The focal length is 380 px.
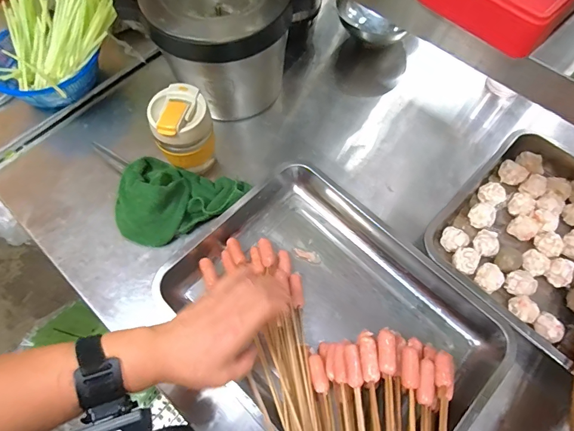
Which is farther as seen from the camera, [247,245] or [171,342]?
[247,245]

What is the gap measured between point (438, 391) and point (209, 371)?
0.244m

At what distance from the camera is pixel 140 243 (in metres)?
0.546

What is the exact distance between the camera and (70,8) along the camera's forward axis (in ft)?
1.993

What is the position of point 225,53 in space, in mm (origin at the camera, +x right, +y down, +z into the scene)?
(-84, -222, 518)

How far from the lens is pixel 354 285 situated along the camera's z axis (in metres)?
0.526

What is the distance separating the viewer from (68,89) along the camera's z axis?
1.990ft

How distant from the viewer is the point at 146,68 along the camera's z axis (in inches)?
28.18

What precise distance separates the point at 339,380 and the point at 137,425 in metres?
0.210

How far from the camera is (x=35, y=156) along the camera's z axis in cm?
63.7

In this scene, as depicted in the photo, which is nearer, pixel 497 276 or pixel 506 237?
pixel 497 276

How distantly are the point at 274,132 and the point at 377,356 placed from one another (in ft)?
1.368

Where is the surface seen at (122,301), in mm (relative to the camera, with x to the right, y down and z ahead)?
(-229, 120, 527)

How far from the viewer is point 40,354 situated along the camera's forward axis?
32.0cm

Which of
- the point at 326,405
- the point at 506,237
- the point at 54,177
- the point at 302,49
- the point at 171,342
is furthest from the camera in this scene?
the point at 302,49

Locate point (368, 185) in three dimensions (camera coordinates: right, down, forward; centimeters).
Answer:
(13.1, -4.8, 60.6)

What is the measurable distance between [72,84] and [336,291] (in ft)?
1.733

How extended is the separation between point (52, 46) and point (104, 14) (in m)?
0.114

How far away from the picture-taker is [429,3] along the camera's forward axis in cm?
34.7

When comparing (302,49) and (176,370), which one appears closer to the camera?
(176,370)

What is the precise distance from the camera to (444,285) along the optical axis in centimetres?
52.9

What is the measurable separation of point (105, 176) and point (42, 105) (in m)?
0.165

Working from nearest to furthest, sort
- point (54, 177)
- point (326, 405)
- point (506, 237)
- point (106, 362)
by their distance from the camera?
point (106, 362), point (326, 405), point (506, 237), point (54, 177)
